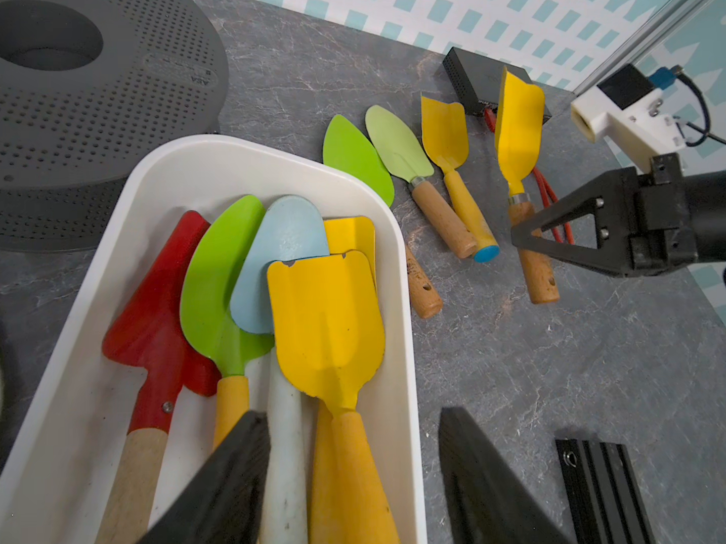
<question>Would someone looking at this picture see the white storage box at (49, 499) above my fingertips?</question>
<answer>No.</answer>
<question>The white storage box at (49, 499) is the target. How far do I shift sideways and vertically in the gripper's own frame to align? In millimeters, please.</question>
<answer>The gripper should go 116 mm left and 56 mm down.</answer>
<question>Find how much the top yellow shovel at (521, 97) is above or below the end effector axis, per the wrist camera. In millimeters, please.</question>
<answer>About 55 mm up.</answer>
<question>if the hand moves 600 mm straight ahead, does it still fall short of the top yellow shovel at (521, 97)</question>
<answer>No</answer>
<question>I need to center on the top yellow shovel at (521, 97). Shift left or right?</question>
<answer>The top yellow shovel at (521, 97)? right.</answer>
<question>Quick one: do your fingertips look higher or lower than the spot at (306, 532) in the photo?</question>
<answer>In the photo, the fingertips appear higher than the spot at (306, 532).</answer>
